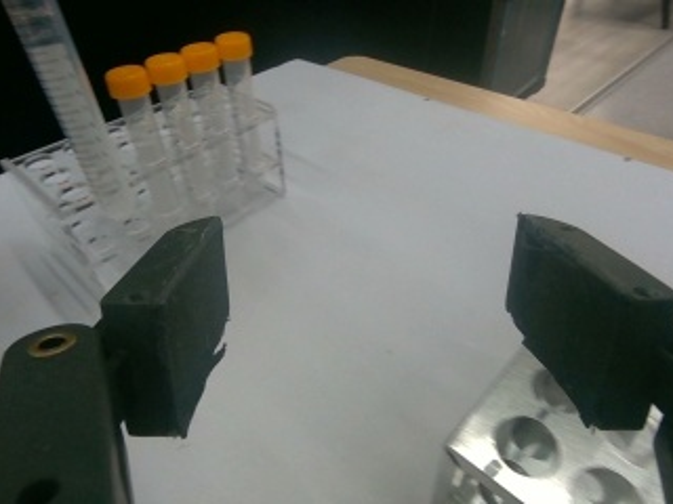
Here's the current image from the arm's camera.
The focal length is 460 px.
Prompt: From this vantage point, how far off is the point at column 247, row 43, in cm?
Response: Around 27.9 cm.

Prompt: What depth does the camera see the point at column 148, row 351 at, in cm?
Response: Around 7.0 cm.

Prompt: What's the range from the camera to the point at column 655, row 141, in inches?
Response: Close to 17.2 in.

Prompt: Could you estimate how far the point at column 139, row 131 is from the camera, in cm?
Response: Depth: 26.2 cm.

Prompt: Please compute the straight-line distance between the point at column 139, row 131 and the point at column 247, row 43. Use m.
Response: I get 0.084 m.

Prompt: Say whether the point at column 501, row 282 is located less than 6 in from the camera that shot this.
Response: nope

